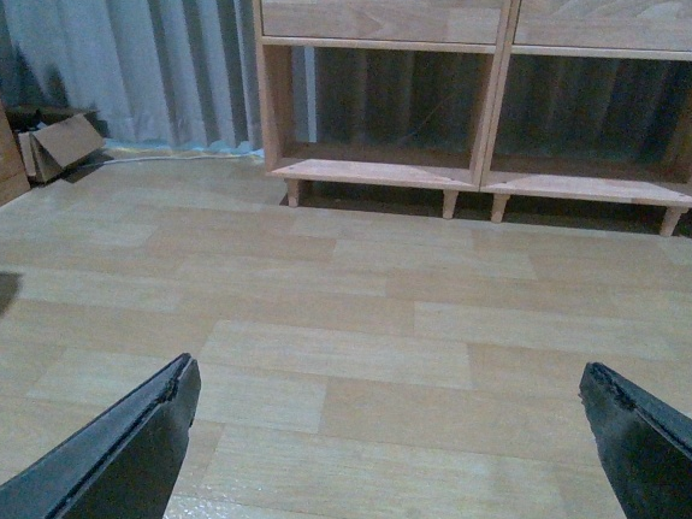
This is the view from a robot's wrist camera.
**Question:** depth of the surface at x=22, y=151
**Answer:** 1531 millimeters

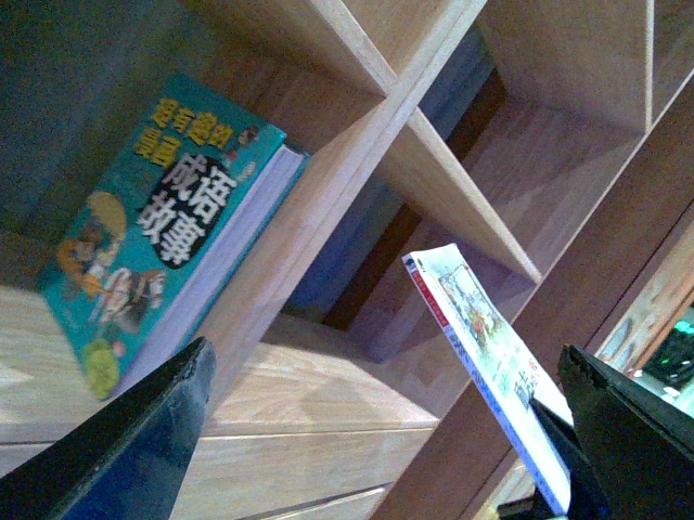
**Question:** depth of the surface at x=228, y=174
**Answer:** 325 millimeters

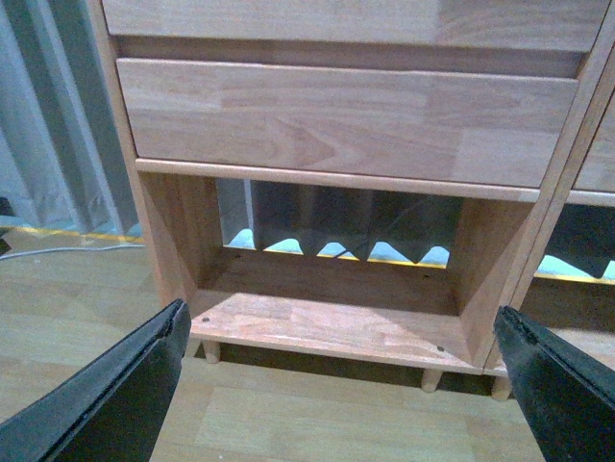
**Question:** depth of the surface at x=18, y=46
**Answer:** 893 millimeters

